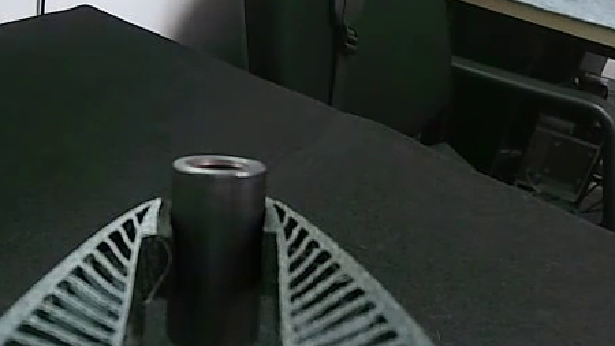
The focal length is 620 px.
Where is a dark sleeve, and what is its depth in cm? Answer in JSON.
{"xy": [213, 246], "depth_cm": 12.8}
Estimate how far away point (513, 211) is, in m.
0.403
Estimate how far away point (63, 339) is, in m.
0.094
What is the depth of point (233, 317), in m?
0.129
